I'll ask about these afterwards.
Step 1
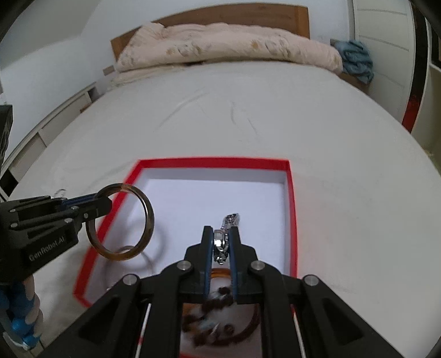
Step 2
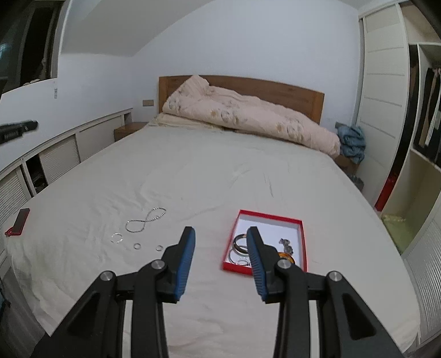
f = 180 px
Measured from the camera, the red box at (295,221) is 51.1 centimeters away.
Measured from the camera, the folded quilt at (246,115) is 140.2 centimeters away.
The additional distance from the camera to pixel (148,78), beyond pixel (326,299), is 173.1 centimeters.
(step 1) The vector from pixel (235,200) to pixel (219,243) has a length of 10.0 centimeters.
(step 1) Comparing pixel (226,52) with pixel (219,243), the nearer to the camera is pixel (219,243).
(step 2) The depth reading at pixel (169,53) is 160.9 centimeters.
